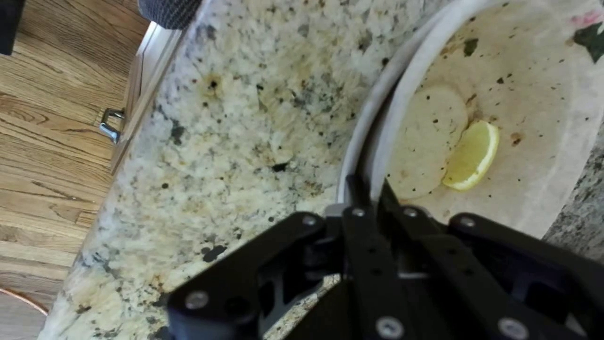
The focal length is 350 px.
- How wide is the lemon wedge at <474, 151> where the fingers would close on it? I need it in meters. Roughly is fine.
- 0.03 meters.
